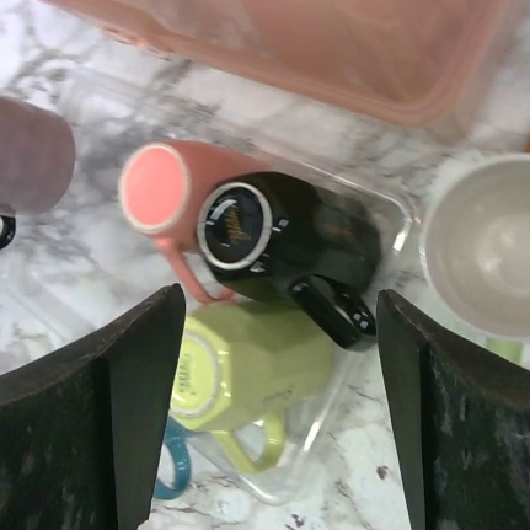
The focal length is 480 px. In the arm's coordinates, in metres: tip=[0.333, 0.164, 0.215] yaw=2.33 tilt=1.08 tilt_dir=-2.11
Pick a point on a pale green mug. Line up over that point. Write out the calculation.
Pale green mug: pixel (520, 247)
Where the gripper would land: (425, 304)
Offset right in the image ≈ 0.060 m
Offset up in the image ≈ 0.033 m
Image right, in the arm's axes = (cos(yaw), sin(yaw)) = (cos(2.33), sin(2.33)) = (-0.688, 0.725)
Image up, in the arm's axes = (-sin(yaw), cos(yaw)) = (-0.725, -0.688)
Move = offset right × image right + offset up × image up = 0.060 × (-0.688, 0.725) + 0.033 × (-0.725, -0.688) = (-0.065, 0.021) m
Goal = tip + move = (0.333, 0.164) + (-0.065, 0.021) = (0.268, 0.185) m
Distance to move = √((-0.065)² + 0.021²) = 0.068 m
Lined up before moving (within 0.02 m)? 0.068 ≥ 0.02, so no
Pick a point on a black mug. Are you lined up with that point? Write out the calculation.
Black mug: pixel (293, 241)
Where the gripper would land: (425, 304)
Offset right in the image ≈ -0.042 m
Offset up in the image ≈ 0.033 m
Image right, in the arm's axes = (cos(yaw), sin(yaw)) = (cos(2.33), sin(2.33)) = (-0.688, 0.725)
Image up, in the arm's axes = (-sin(yaw), cos(yaw)) = (-0.725, -0.688)
Move = offset right × image right + offset up × image up = -0.042 × (-0.688, 0.725) + 0.033 × (-0.725, -0.688) = (0.005, -0.053) m
Goal = tip + move = (0.333, 0.164) + (0.005, -0.053) = (0.338, 0.111) m
Distance to move = √(0.005² + (-0.053)²) = 0.053 m
Lined up (within 0.02 m)? 0.053 ≥ 0.02, so no
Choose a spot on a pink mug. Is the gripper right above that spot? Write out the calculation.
Pink mug: pixel (176, 192)
Where the gripper would land: (425, 304)
Offset right in the image ≈ -0.120 m
Offset up in the image ≈ 0.068 m
Image right, in the arm's axes = (cos(yaw), sin(yaw)) = (cos(2.33), sin(2.33)) = (-0.688, 0.725)
Image up, in the arm's axes = (-sin(yaw), cos(yaw)) = (-0.725, -0.688)
Move = offset right × image right + offset up × image up = -0.120 × (-0.688, 0.725) + 0.068 × (-0.725, -0.688) = (0.033, -0.134) m
Goal = tip + move = (0.333, 0.164) + (0.033, -0.134) = (0.366, 0.030) m
Distance to move = √(0.033² + (-0.134)²) = 0.138 m
Lined up (within 0.02 m)? 0.138 ≥ 0.02, so no
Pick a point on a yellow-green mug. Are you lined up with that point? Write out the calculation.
Yellow-green mug: pixel (250, 370)
Where the gripper would land: (425, 304)
Offset right in the image ≈ -0.076 m
Offset up in the image ≈ -0.035 m
Image right, in the arm's axes = (cos(yaw), sin(yaw)) = (cos(2.33), sin(2.33)) = (-0.688, 0.725)
Image up, in the arm's axes = (-sin(yaw), cos(yaw)) = (-0.725, -0.688)
Move = offset right × image right + offset up × image up = -0.076 × (-0.688, 0.725) + (-0.035) × (-0.725, -0.688) = (0.078, -0.031) m
Goal = tip + move = (0.333, 0.164) + (0.078, -0.031) = (0.411, 0.133) m
Distance to move = √(0.078² + (-0.031)²) = 0.084 m
Lined up (within 0.02 m)? 0.084 ≥ 0.02, so no
